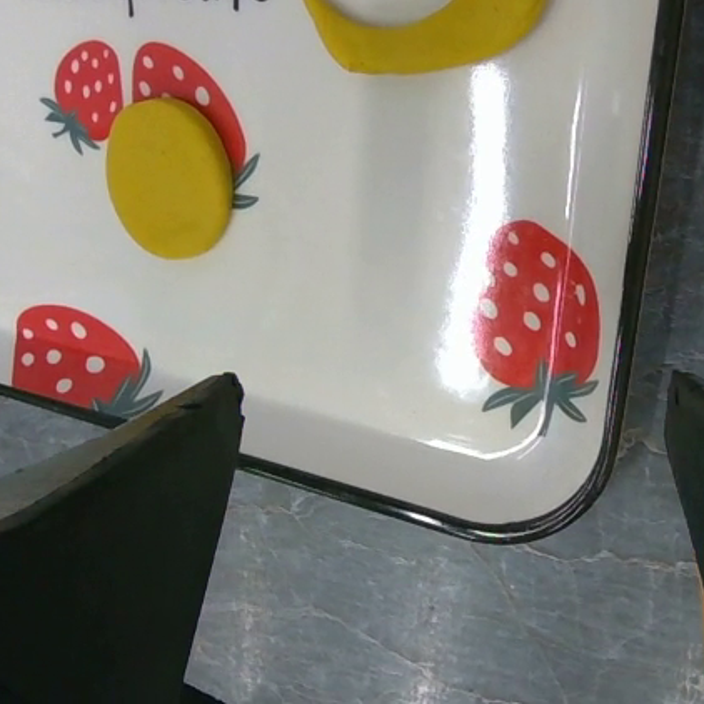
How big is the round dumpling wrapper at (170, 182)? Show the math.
Real size: about 5.5 cm
Endpoints: (170, 97), (170, 259)
Apparent size = 259 - 97 = 162 px
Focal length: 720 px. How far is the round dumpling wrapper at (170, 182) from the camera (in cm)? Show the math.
Depth = focal length * real size / apparent size = 720 * 5.5 / 162 = 24.4 cm
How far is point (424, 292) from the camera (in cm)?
22.6
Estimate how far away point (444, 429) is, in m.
0.236
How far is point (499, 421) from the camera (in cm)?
22.8
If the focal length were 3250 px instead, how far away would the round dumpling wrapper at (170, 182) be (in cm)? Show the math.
Depth = focal length * real size / apparent size = 3250 * 5.5 / 162 = 110.3 cm
